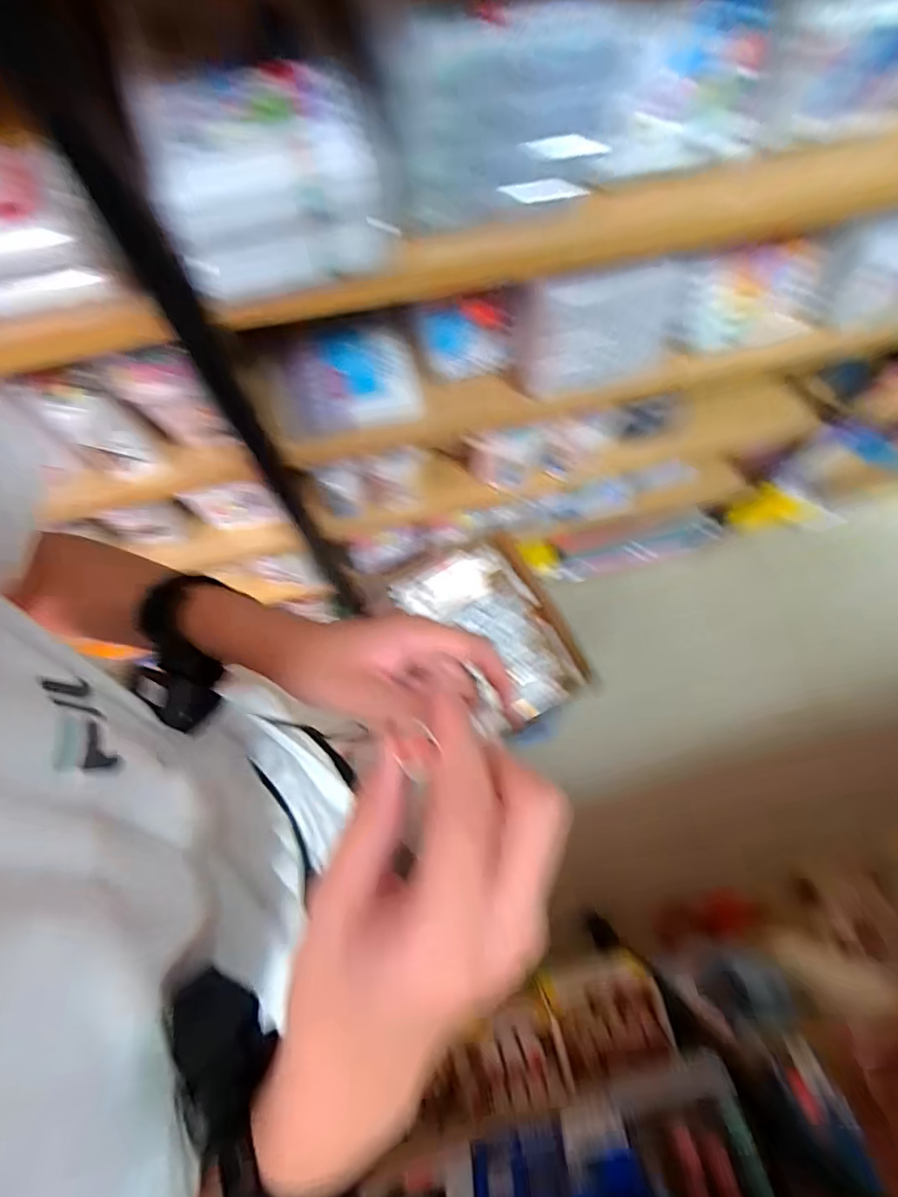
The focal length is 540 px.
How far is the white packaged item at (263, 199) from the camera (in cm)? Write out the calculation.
Opposite edges: (237, 71), (292, 292)
True size ≈ 17.0 cm
Size in the image = √((292 - 237)² + (292 - 71)²) = 228 px
Distance from the camera = focal length × true size / size in the image = 540 × 17.0 / 228 = 40.3 cm
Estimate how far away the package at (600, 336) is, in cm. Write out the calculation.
Opposite edges: (513, 343), (680, 314)
True size ≈ 19.5 cm
Size in the image = √((680 - 513)² + (343 - 314)²) = 169 px
Distance from the camera = focal length × true size / size in the image = 540 × 19.5 / 169 = 62.3 cm
